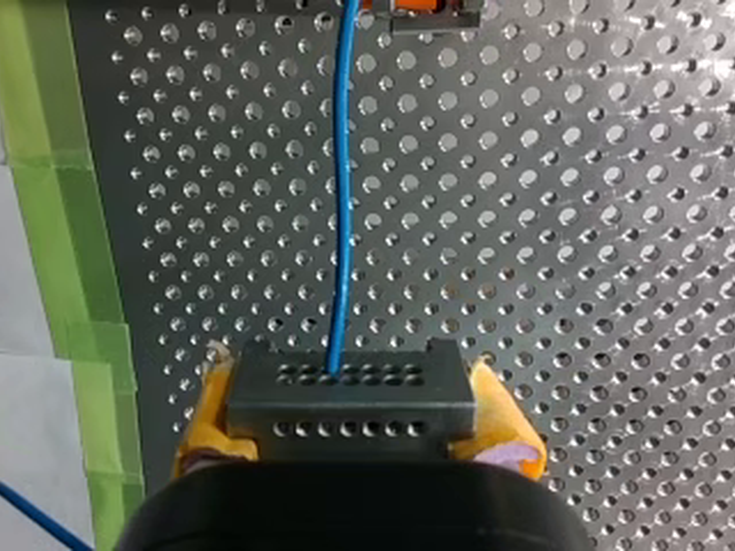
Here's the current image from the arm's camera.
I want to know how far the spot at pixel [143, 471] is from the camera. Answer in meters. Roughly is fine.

0.44 m

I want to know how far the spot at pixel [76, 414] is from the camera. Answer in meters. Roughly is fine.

0.44 m

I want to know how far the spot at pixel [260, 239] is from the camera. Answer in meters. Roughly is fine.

0.38 m

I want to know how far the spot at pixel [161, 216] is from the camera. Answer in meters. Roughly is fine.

0.39 m

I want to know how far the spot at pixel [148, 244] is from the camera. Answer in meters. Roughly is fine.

0.39 m

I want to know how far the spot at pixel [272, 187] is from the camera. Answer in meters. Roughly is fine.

0.37 m

